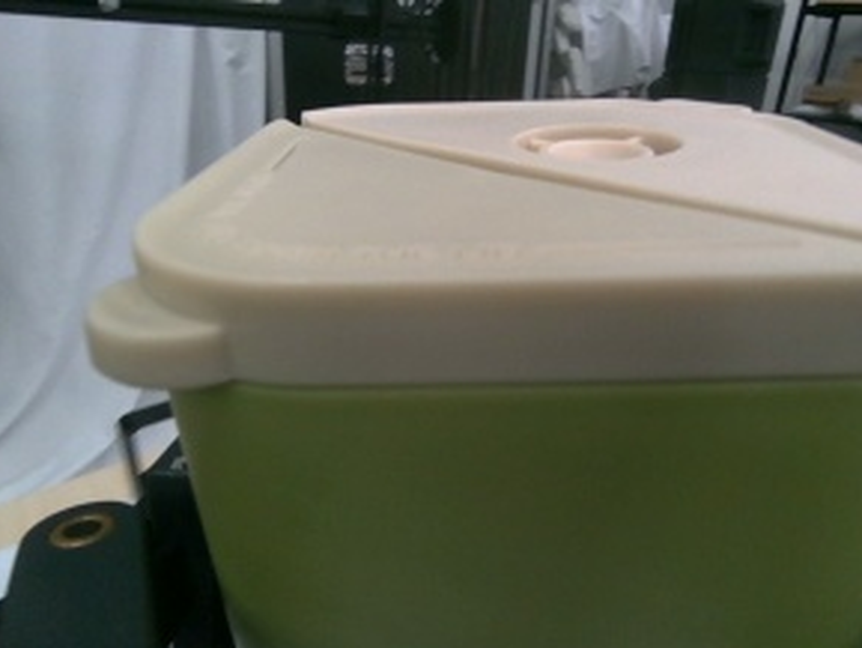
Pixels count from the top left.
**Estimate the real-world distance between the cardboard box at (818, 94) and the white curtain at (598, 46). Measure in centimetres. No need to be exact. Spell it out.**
Ninety-seven centimetres.

